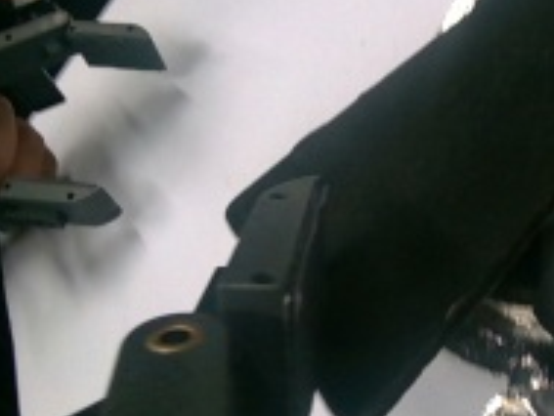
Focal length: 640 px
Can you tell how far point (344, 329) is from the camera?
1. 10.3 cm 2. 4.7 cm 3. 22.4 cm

1.

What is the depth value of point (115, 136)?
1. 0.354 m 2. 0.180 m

1.

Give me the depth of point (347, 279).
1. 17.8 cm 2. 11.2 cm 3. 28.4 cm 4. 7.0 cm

2.

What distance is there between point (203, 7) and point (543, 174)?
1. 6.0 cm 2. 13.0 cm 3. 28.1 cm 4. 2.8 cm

3.

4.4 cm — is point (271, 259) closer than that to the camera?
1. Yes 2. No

2.

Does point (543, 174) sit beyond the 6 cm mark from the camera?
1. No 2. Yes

2.

